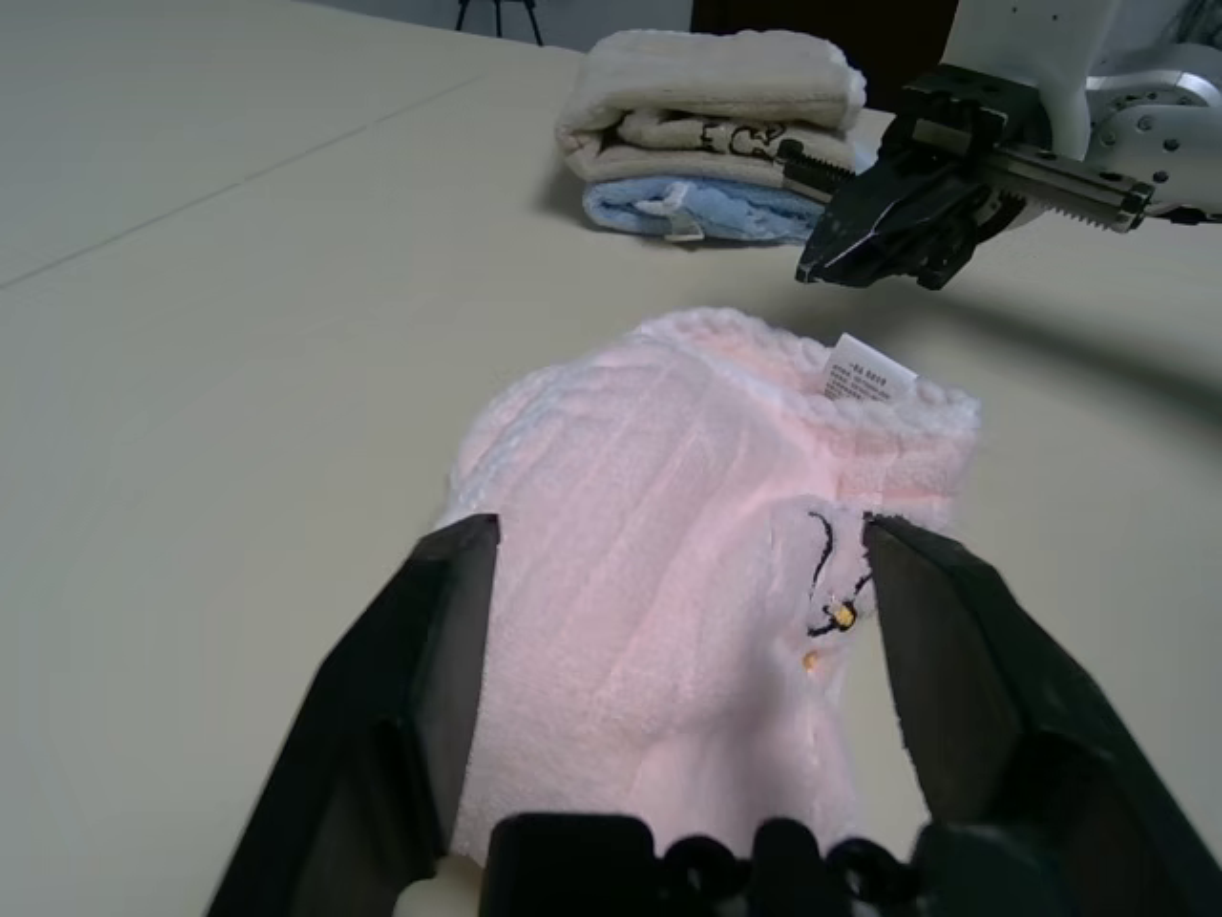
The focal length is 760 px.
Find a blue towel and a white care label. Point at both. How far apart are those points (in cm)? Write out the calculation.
Blue towel: at (680, 209), depth ≈ 41.3 cm
White care label: at (863, 373), depth ≈ 22.3 cm
Offset across the image ≈ 11.9 cm
Depth offset = 41.3 - 22.3 = 19.0 cm
Distance = √(offset across the image² + depth offset²) = √(11.9² + 19.0²) = 22.4 cm
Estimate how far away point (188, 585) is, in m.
0.237
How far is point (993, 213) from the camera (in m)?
0.281
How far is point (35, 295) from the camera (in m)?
0.352
